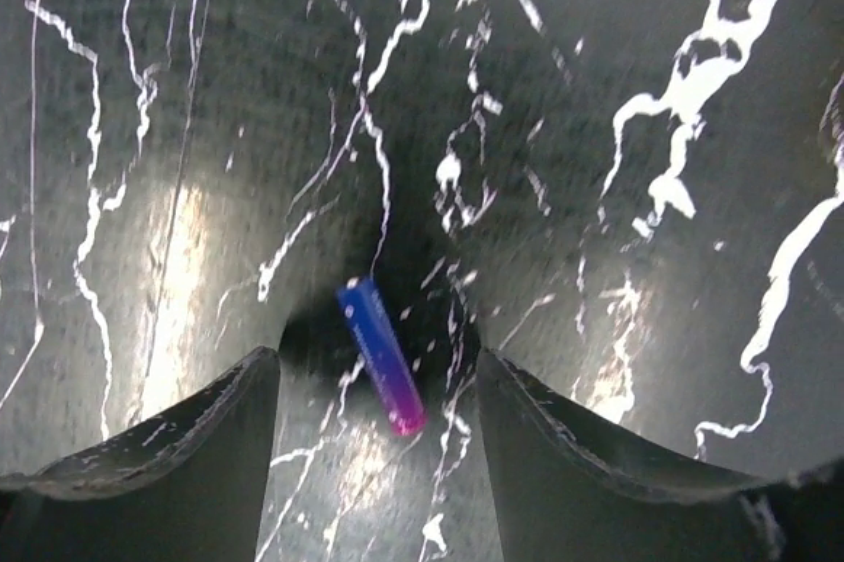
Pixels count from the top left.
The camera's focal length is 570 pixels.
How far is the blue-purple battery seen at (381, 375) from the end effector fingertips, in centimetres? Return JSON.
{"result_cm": 0.4}
